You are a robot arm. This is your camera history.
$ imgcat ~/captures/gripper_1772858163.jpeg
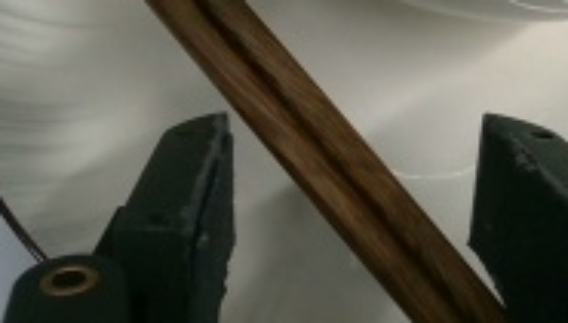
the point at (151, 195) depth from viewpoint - 77mm
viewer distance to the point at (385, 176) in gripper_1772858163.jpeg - 95mm
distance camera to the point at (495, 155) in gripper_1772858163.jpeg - 90mm
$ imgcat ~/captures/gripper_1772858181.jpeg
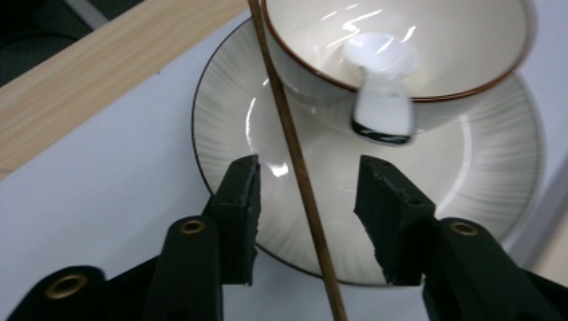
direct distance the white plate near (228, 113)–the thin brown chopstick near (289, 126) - 37mm
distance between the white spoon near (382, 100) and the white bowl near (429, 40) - 98mm
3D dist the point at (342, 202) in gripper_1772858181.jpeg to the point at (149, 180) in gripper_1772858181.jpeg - 115mm
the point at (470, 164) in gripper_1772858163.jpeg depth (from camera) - 138mm
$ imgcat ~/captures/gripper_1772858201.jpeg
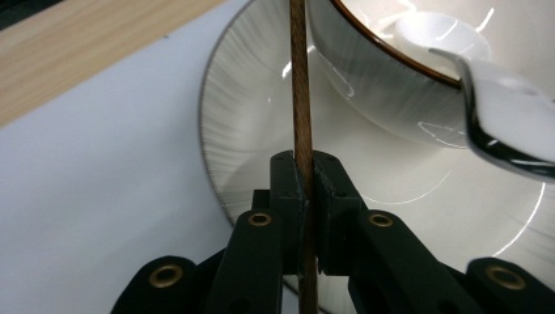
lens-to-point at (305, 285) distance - 85mm
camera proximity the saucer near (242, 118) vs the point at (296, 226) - the point at (296, 226)
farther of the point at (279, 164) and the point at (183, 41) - the point at (183, 41)
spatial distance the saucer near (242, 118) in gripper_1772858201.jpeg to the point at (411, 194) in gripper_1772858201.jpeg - 87mm
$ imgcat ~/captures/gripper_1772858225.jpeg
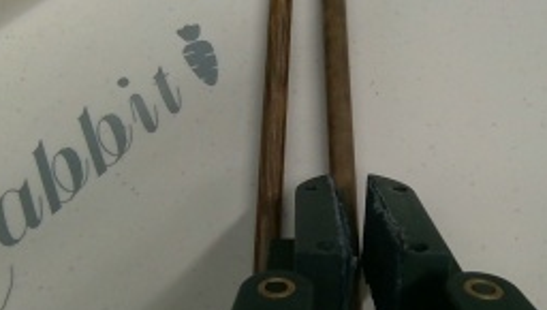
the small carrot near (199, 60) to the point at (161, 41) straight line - 13mm
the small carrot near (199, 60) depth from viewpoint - 134mm
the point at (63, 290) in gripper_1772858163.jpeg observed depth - 66mm
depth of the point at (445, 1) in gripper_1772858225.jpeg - 145mm
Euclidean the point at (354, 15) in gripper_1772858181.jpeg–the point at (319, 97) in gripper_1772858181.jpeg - 77mm
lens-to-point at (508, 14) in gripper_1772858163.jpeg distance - 111mm
